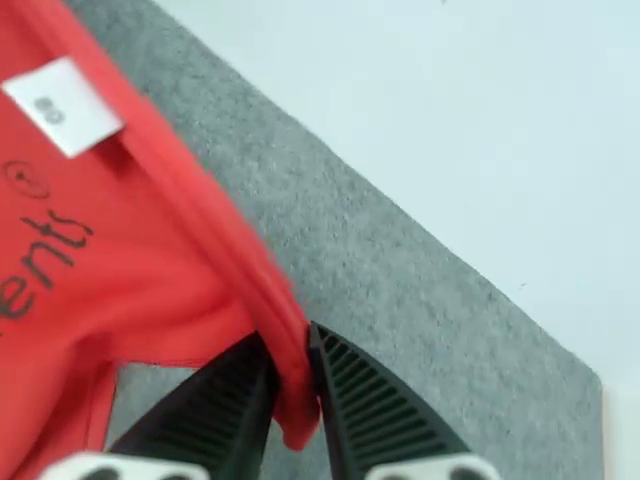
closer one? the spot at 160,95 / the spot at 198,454 The spot at 198,454.
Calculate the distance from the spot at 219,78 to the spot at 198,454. Approx. 24.4 cm.
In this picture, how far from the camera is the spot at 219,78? Approx. 27.6 cm.
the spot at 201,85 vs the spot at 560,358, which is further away The spot at 560,358.
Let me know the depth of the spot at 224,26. Approx. 27.3 cm.
